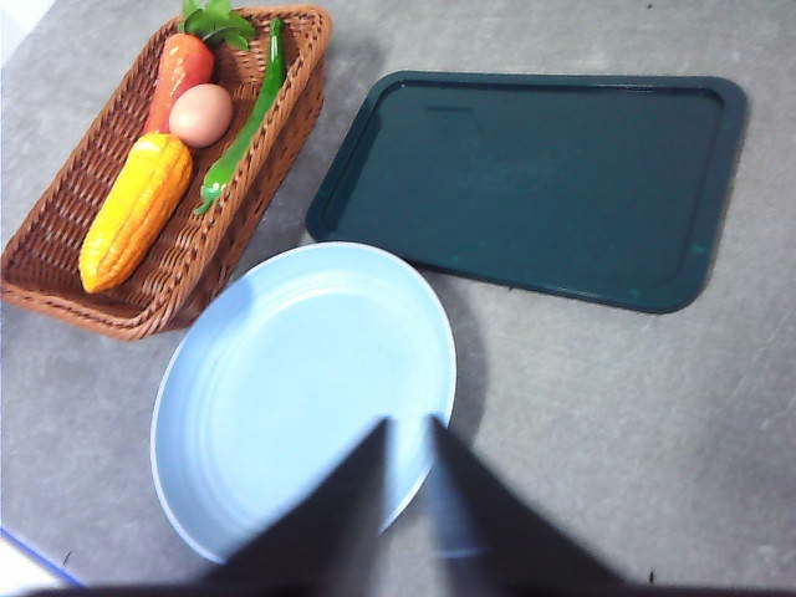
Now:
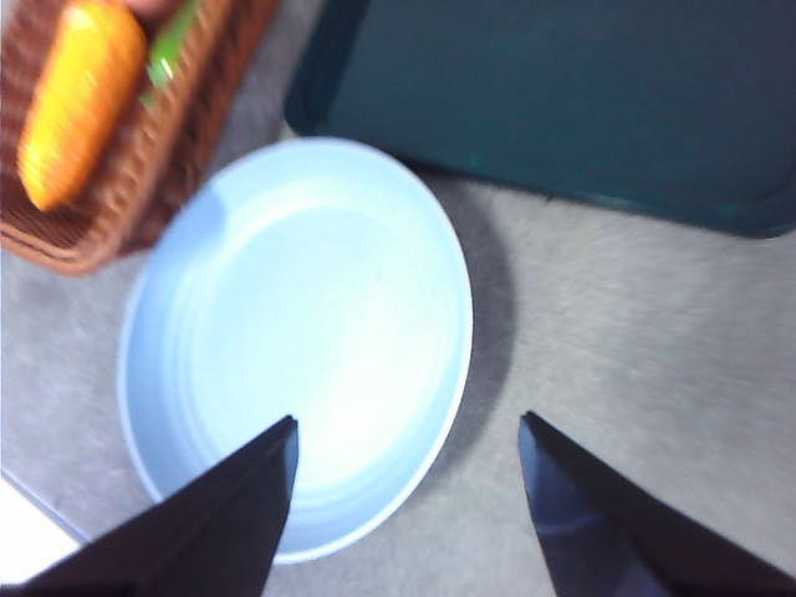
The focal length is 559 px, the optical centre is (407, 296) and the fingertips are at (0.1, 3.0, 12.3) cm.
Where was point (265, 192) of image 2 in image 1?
[288, 282]
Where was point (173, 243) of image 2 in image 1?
[206, 322]
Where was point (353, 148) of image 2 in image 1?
[364, 247]
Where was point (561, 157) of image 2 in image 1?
[519, 258]
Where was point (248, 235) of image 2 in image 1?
[268, 318]
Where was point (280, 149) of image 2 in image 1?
[303, 249]
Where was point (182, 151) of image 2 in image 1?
[223, 249]
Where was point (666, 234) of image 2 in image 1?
[595, 311]
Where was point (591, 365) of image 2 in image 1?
[545, 407]
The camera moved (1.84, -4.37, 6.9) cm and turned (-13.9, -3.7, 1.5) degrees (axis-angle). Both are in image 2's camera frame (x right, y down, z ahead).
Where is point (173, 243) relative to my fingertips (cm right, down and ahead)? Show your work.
Match in image 1: (206, 322)
Lens distortion: small
Without the rotation = (206, 322) rotated by (13.9, 3.7, -1.5) degrees = (242, 191)
Parallax in x = 242 - 173 = 69 px
Pixels from centre = 242 - 407 = -165 px
Depth = (focal length · move right - pixels from centre · move ahead) / parallax = (559 · 1.84 - (-165) · 6.9) / 69 = (1028.56 - (-1138.5)) / 69 = 2167.06 / 69 = 31.4 cm
Right of the camera = (x - centre x) · depth / focal length = (173 - 407) · 31.4 / 559 = -13.1 cm
Down from the camera = (y - centre y) · depth / focal length = (243 - 296) · 31.4 / 559 = -3.0 cm
Offset = (right, down, depth) - fingertips = (-13.1, -3.0, 31.4) - (0.1, 3.0, 12.3) = (-13.2, -6.0, 19.1) cm
Is that point where the fingertips would close? no
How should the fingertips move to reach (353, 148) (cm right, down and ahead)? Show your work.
Match in image 1: (364, 247)
Lens distortion: small
Without the rotation = (364, 247) rotated by (13.9, 3.7, -1.5) degrees = (396, 106)
Parallax in x = 396 - 353 = 43 px
Pixels from centre = 396 - 407 = -11 px
Depth = (focal length · move right - pixels from centre · move ahead) / parallax = (559 · 1.84 - (-11) · 6.9) / 43 = (1028.56 - (-75.9)) / 43 = 1104.46 / 43 = 25.7 cm
Right of the camera = (x - centre x) · depth / focal length = (353 - 407) · 25.7 / 559 = -2.5 cm
Down from the camera = (y - centre y) · depth / focal length = (148 - 296) · 25.7 / 559 = -6.8 cm
Offset = (right, down, depth) - fingertips = (-2.5, -6.8, 25.7) - (0.1, 3.0, 12.3) = (-2.6, -9.8, 13.4) cm
Is that point where the fingertips would close? no
